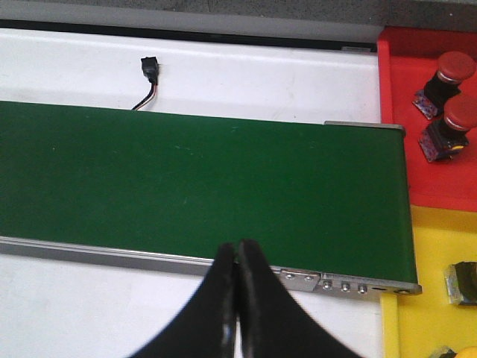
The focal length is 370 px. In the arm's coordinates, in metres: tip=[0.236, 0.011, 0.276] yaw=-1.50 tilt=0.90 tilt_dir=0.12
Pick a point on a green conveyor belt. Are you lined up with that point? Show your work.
Green conveyor belt: pixel (177, 184)
Going straight down, the gripper lands at: (262, 342)
Gap right in the picture ~ -0.074 m
Gap up in the picture ~ 0.137 m
Picture right, in the arm's axes = (cos(yaw), sin(yaw)) = (cos(-1.50), sin(-1.50)) = (0.071, -0.997)
Picture up, in the arm's axes = (-sin(yaw), cos(yaw)) = (0.997, 0.071)
Move = gap right * picture right + gap up * picture up = -0.074 * (0.071, -0.997) + 0.137 * (0.997, 0.071) = (0.131, 0.084) m
Target = tip + move = (0.236, 0.011) + (0.131, 0.084) = (0.367, 0.095) m
Length of the move = sqrt(0.131**2 + 0.084**2) = 0.156 m
Lined up (within 0.02 m)? 0.156 >= 0.02, so no
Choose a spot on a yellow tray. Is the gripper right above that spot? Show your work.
Yellow tray: pixel (421, 324)
Going straight down, the gripper lands at: (262, 342)
Gap right in the picture ~ 0.145 m
Gap up in the picture ~ 0.020 m
Picture right, in the arm's axes = (cos(yaw), sin(yaw)) = (cos(-1.50), sin(-1.50)) = (0.071, -0.997)
Picture up, in the arm's axes = (-sin(yaw), cos(yaw)) = (0.997, 0.071)
Move = gap right * picture right + gap up * picture up = 0.145 * (0.071, -0.997) + 0.020 * (0.997, 0.071) = (0.030, -0.143) m
Target = tip + move = (0.236, 0.011) + (0.030, -0.143) = (0.266, -0.132) m
Length of the move = sqrt(0.030**2 + (-0.143)**2) = 0.146 m
Lined up (within 0.02 m)? 0.146 >= 0.02, so no
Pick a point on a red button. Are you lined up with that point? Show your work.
Red button: pixel (456, 65)
Going straight down, the gripper lands at: (262, 342)
Gap right in the picture ~ 0.216 m
Gap up in the picture ~ 0.256 m
Picture right, in the arm's axes = (cos(yaw), sin(yaw)) = (cos(-1.50), sin(-1.50)) = (0.071, -0.997)
Picture up, in the arm's axes = (-sin(yaw), cos(yaw)) = (0.997, 0.071)
Move = gap right * picture right + gap up * picture up = 0.216 * (0.071, -0.997) + 0.256 * (0.997, 0.071) = (0.271, -0.197) m
Target = tip + move = (0.236, 0.011) + (0.271, -0.197) = (0.507, -0.186) m
Length of the move = sqrt(0.271**2 + (-0.197)**2) = 0.335 m
Lined up (within 0.02 m)? 0.335 >= 0.02, so no
